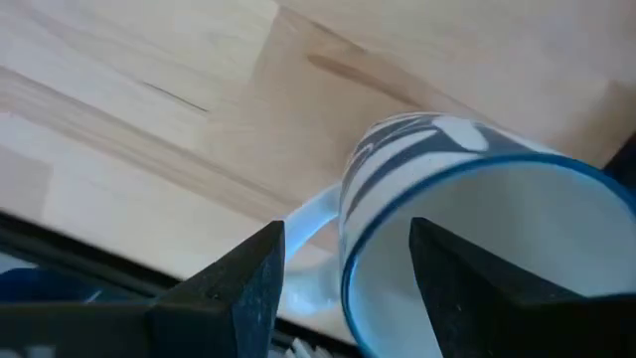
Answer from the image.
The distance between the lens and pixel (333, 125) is 18 centimeters.
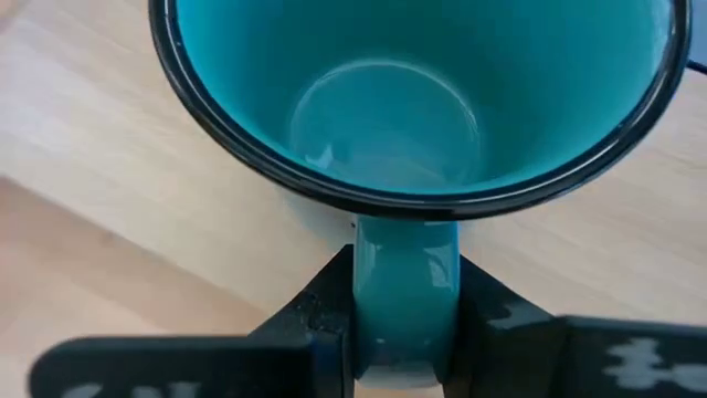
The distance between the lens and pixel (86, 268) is 21 centimeters.
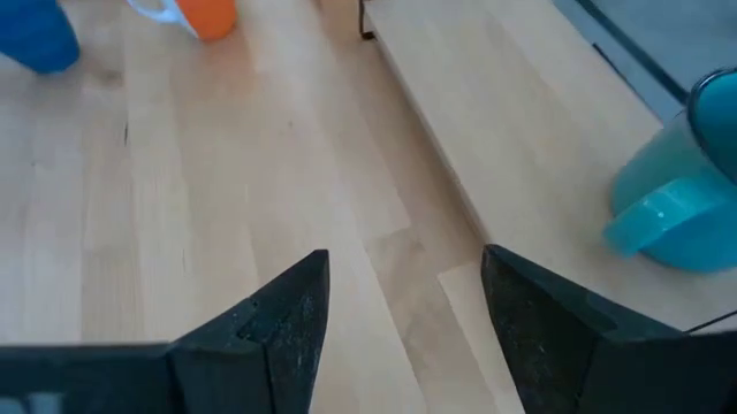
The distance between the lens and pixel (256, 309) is 7 centimeters.
